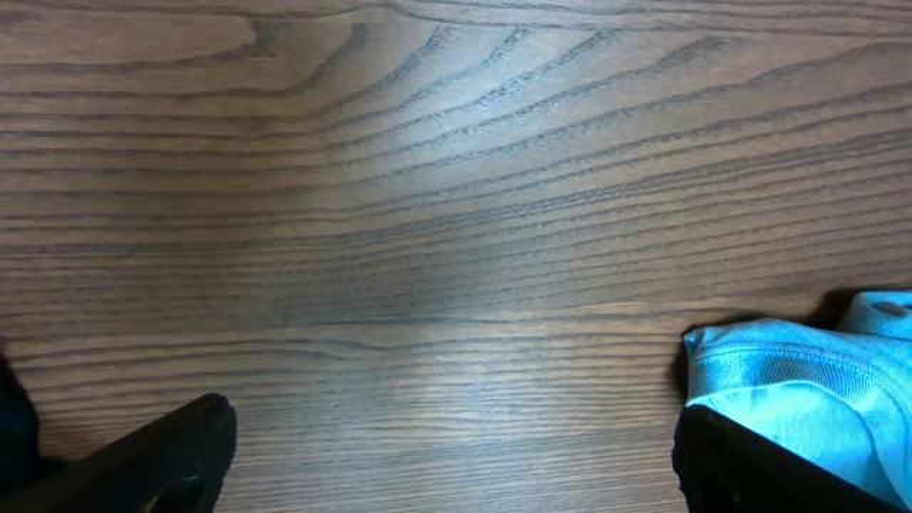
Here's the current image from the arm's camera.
Please report the left/right offset of the cloth at (x=812, y=385) from the gripper. In cm, please. 16.9 cm to the right.
What's the remaining forward stroke to the cloth at (x=812, y=385) (cm)? 9.8 cm.
